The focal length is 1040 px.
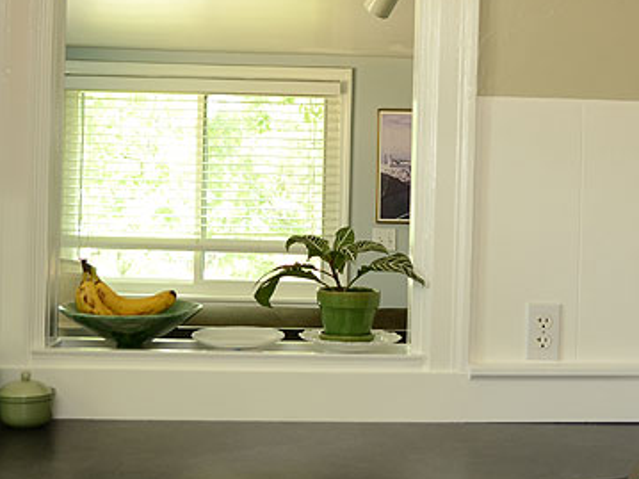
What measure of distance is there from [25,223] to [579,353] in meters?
1.16

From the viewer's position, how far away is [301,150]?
6.05 metres

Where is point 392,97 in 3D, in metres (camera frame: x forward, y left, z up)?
(6.05, -0.42, 0.83)

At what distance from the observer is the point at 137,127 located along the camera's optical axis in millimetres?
6107

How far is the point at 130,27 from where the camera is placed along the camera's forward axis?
573 cm

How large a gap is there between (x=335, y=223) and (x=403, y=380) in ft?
13.0

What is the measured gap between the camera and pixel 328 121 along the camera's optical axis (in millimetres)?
6077

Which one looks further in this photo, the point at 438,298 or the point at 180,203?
the point at 180,203

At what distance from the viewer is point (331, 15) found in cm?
540

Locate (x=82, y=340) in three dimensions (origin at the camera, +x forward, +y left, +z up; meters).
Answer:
(2.22, 0.51, -0.22)

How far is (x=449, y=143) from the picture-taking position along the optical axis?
2.12m

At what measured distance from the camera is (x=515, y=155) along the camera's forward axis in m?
2.14

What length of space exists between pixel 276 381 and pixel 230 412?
11cm

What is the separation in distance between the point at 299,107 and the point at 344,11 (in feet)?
2.97

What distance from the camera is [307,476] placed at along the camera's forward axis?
1686mm

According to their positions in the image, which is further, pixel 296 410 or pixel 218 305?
pixel 218 305

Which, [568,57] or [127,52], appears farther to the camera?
[127,52]

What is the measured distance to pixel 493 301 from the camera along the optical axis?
2144 millimetres

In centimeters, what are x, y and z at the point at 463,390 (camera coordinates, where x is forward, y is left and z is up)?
(212, -29, -31)

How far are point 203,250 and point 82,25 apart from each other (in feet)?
4.73

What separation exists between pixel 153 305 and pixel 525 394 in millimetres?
801
